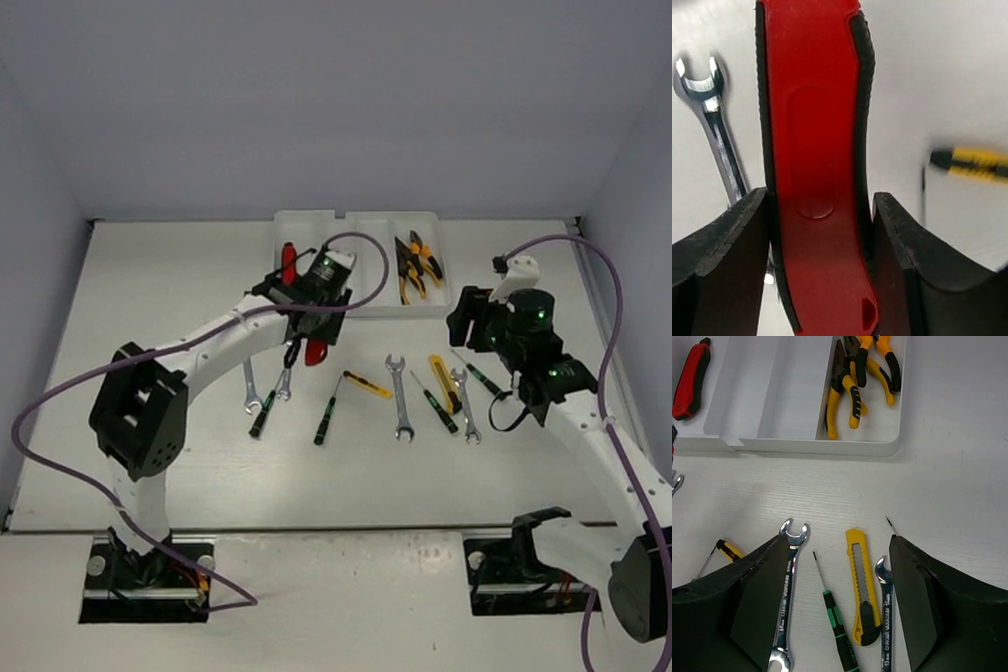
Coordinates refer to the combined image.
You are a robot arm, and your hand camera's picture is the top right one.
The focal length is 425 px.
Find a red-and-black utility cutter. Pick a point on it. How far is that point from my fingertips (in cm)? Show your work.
Where the fingertips would meet: pixel (819, 200), depth ≈ 14.9 cm
Red-and-black utility cutter: pixel (810, 102), depth ≈ 11.2 cm
Forward = object depth - fingertip depth = 11.2 - 14.9 = -3.7 cm
Right of the fingertips ≈ -0.1 cm
Down from the fingertips ≈ -3.0 cm
Distance = √(forward² + right² + down²) = √((-3.7)² + (-0.1)² + (-3.0)²) = 4.8 cm
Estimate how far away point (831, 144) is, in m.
0.116
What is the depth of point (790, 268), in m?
0.129
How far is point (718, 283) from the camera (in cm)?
6.9
